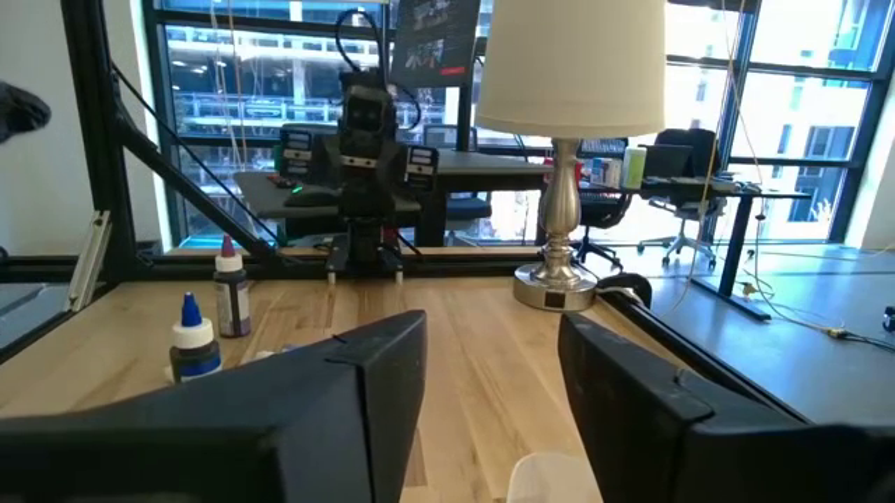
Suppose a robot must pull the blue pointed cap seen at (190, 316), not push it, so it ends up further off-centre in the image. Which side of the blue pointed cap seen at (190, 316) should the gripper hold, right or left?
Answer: left
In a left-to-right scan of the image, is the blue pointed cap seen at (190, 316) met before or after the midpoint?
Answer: before
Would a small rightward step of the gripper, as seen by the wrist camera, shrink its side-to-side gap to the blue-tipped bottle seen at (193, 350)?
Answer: no
